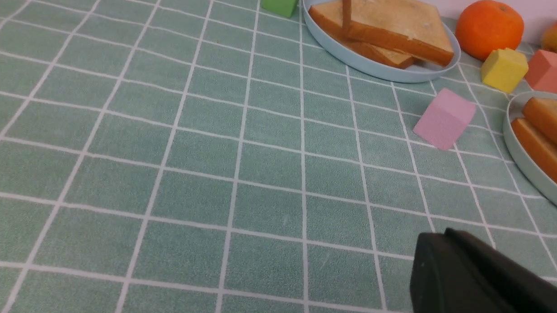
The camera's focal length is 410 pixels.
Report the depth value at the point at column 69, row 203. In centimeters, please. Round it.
That's 24 centimeters.
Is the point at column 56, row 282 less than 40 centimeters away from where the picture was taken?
Yep.
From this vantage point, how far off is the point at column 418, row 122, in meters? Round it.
It's roughly 0.37 meters from the lens.
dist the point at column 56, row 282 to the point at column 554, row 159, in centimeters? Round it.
About 39 centimeters apart.
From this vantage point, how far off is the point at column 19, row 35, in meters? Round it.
Roughly 0.33 meters.
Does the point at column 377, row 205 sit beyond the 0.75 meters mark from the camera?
Nope.
